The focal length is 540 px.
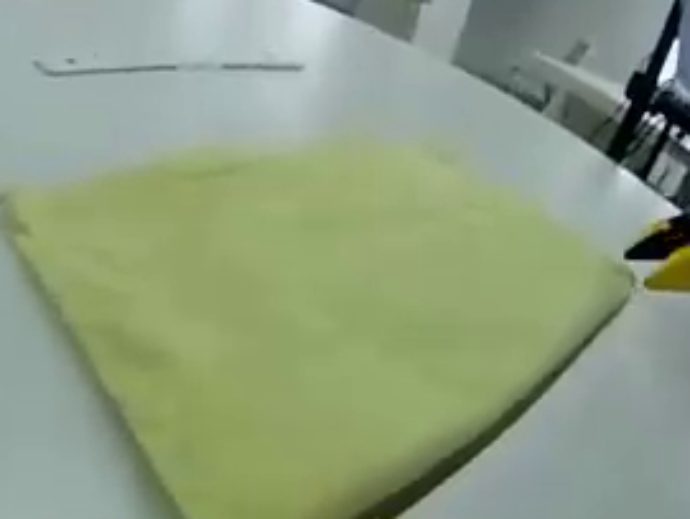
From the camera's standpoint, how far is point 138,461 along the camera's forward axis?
0.497 feet

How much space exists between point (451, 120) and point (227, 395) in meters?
0.49

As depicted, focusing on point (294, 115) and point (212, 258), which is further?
point (294, 115)

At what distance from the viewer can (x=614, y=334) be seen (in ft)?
1.05

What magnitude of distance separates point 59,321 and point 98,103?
24.5 cm

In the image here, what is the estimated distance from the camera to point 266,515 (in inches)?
5.80

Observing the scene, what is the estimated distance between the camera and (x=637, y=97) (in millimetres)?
898

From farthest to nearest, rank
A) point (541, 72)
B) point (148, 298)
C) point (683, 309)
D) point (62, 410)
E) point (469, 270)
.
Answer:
point (541, 72), point (683, 309), point (469, 270), point (148, 298), point (62, 410)

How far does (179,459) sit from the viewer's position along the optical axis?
154 mm

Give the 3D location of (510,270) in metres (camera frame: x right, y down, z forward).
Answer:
(0.107, 0.006, 0.335)

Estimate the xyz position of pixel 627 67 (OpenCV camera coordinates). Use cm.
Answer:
(252.9, -168.4, 403.5)

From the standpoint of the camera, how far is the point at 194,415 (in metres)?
0.17

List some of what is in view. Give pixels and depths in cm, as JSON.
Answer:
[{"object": "pale yellow folded cloth", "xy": [314, 319], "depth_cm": 23.4}]

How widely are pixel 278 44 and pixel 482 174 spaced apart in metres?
0.35

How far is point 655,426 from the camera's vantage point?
0.837ft

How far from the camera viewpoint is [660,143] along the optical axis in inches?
65.92

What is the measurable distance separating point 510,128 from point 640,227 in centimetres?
21.5

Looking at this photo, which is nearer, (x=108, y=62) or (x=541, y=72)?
(x=108, y=62)
